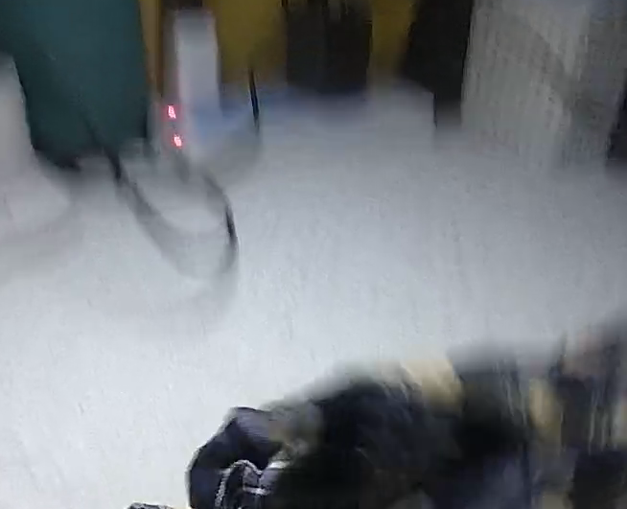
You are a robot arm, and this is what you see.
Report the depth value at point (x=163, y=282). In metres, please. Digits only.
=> 0.239
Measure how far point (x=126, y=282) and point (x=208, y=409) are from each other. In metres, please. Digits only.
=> 0.080
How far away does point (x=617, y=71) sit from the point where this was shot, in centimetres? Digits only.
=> 38.5
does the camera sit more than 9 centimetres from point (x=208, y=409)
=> Yes
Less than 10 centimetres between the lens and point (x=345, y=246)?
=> No
